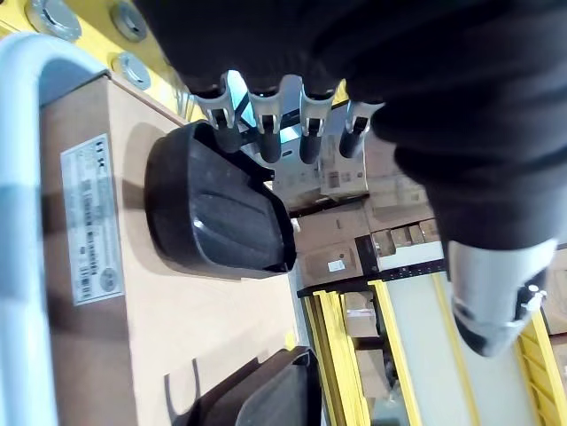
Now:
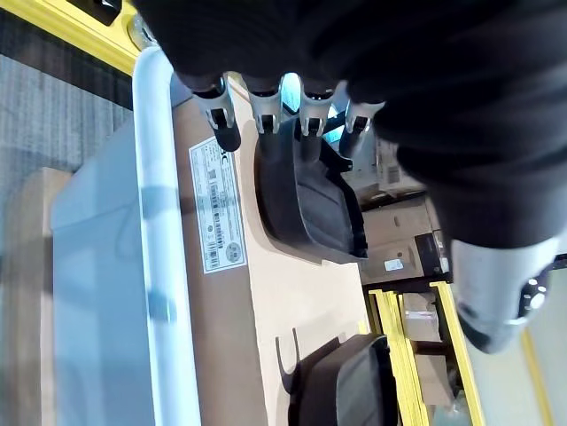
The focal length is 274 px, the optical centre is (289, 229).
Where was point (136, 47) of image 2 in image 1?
[36, 30]
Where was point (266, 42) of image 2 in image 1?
on the gripper
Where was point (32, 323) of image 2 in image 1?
out of view
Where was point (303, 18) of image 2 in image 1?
on the gripper
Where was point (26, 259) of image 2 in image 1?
out of view
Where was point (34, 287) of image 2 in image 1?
out of view
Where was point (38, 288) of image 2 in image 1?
out of view
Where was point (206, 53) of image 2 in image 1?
on the gripper
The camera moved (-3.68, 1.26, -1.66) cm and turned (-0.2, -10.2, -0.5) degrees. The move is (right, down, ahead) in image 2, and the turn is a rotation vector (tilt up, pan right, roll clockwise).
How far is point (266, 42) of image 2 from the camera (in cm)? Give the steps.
Match in image 1: it moves with the camera, so can't triangulate
Estimated depth ≈ 6.8 cm
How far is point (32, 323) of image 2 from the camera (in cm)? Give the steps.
Match in image 1: out of view, so can't triangulate
Estimated depth ≈ 43.3 cm
